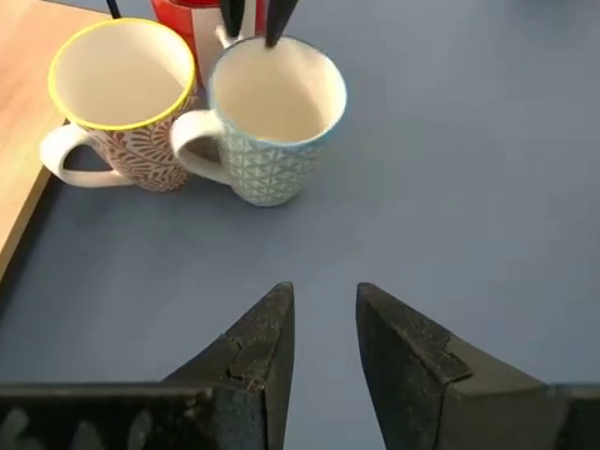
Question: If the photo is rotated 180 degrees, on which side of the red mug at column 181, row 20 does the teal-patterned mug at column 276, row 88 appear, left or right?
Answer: left

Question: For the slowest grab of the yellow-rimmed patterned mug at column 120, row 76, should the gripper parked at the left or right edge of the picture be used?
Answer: right

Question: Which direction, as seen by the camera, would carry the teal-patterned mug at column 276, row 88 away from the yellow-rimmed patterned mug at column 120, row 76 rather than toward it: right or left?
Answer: right

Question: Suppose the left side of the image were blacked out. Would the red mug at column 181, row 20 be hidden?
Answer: yes

